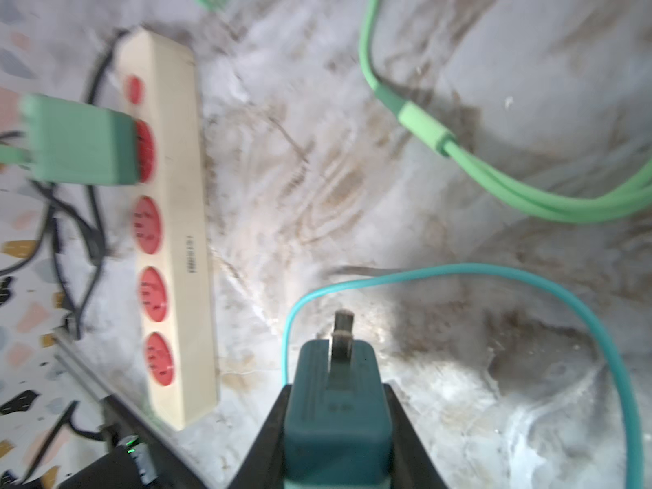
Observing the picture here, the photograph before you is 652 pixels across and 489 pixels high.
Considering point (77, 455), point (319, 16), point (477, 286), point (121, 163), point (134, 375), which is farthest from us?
point (77, 455)

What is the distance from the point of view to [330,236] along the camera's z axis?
0.14 m

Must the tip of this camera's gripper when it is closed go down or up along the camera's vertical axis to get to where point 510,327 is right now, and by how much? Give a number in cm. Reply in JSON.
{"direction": "up", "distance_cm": 2.0}

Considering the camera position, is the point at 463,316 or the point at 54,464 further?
the point at 54,464

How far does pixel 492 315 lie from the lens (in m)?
0.10

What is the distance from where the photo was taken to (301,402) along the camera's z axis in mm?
74

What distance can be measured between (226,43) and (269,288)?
0.14 meters

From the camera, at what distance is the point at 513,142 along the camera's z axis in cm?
9.5

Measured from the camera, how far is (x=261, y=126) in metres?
0.16

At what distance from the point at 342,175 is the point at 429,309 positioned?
0.07 metres

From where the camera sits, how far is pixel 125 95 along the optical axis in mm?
184

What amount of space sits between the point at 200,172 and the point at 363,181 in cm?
12.3

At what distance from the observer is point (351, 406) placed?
0.237 feet

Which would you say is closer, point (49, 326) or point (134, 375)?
point (134, 375)

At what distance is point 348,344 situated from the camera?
88 mm

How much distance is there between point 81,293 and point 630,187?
50.5 cm

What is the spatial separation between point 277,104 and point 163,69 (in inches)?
3.09

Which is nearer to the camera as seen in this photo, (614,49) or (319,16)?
(614,49)

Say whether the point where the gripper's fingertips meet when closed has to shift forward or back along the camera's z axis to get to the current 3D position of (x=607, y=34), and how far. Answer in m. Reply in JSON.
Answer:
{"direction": "back", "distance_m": 0.017}

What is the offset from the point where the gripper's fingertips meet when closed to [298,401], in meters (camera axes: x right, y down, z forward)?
(-0.012, -0.011, -0.022)

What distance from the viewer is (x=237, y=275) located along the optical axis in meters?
0.19

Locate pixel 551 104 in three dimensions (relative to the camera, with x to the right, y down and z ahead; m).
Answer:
(0.075, -0.044, 0.088)

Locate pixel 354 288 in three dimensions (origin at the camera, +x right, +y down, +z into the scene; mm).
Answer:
(15, 21, 138)

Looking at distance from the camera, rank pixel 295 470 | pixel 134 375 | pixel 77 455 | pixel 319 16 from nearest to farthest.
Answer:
pixel 295 470
pixel 319 16
pixel 134 375
pixel 77 455

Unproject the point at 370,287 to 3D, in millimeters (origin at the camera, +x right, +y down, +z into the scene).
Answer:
(22, 20, 133)

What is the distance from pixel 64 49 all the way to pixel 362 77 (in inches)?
14.72

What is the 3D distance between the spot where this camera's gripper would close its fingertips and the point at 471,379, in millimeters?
58
